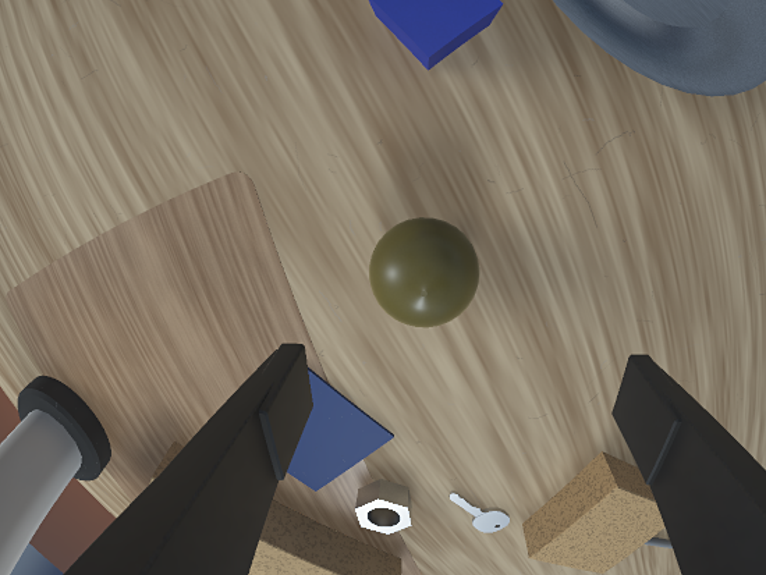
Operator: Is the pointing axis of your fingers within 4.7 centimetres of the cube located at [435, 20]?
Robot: nope
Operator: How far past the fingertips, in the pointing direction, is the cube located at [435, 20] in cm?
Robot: 5.0 centimetres
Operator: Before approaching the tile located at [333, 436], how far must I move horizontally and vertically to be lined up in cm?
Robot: left 6.6 centimetres; down 9.3 centimetres
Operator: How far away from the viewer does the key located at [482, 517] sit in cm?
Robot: 25.6 centimetres
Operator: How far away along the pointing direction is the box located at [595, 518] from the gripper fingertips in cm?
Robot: 5.7 centimetres
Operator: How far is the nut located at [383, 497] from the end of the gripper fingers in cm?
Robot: 15.2 centimetres
